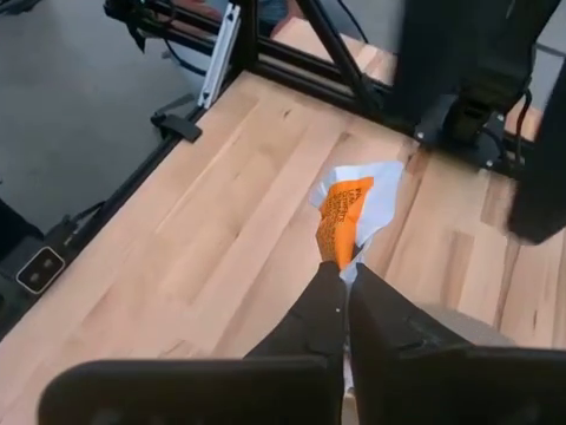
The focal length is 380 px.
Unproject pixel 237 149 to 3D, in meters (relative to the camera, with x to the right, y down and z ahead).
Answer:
(-0.064, -0.090, 0.554)

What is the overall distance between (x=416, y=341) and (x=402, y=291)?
0.42 m

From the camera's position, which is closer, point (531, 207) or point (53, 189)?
point (531, 207)

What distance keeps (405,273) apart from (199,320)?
9.79 inches

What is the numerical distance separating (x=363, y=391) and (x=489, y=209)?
1.720 ft

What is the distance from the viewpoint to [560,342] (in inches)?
16.77

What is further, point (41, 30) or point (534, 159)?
point (41, 30)

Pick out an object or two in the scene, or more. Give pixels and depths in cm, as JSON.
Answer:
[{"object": "orange-and-white sachet", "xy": [346, 218], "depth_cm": 11.7}]

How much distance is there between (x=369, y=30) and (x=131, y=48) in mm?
1552

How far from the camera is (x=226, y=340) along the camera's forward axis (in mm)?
412

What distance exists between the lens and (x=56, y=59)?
1842mm

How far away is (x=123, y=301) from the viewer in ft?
1.41

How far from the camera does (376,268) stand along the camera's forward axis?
46.5 cm

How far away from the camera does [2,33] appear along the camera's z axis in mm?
1914

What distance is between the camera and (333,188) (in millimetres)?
124

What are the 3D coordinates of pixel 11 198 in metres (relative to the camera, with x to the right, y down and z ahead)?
(-0.986, -0.049, 1.436)

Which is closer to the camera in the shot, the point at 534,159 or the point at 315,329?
the point at 315,329

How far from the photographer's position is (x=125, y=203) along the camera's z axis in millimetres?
496
